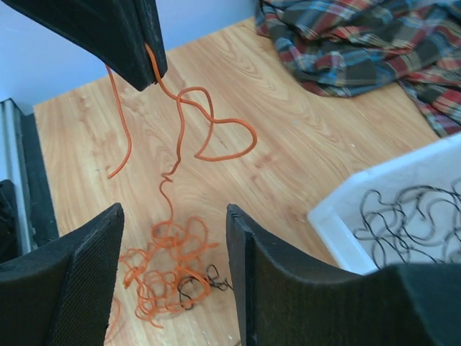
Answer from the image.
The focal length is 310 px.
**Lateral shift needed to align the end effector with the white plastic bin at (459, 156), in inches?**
11.0in to the right

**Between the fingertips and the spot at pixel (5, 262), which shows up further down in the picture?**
the spot at pixel (5, 262)

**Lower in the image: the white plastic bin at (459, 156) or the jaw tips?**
the jaw tips

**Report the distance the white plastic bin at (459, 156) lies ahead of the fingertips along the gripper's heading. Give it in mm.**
131mm

